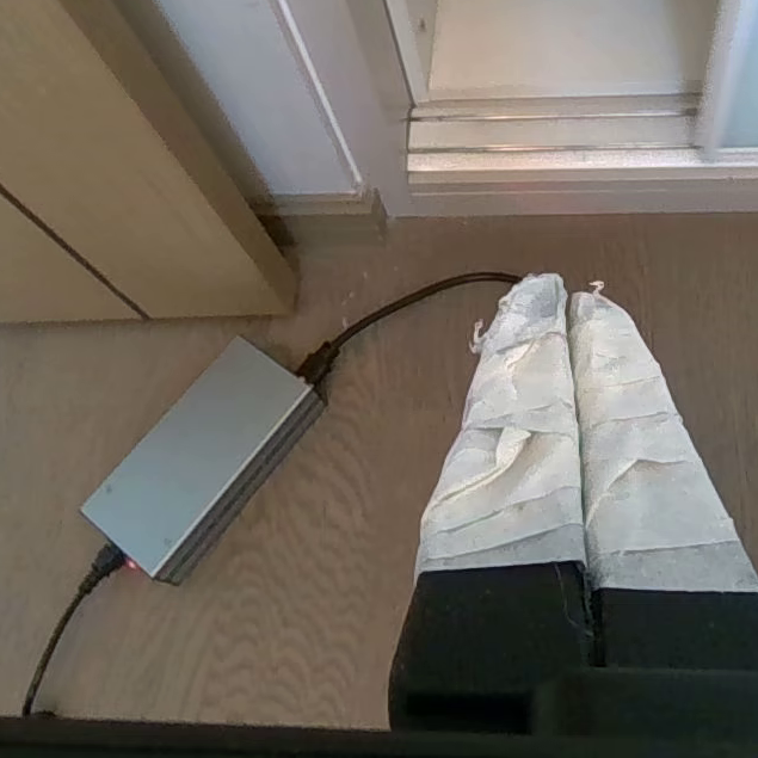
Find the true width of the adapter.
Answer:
About 106 mm.
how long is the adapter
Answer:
About 205 mm.
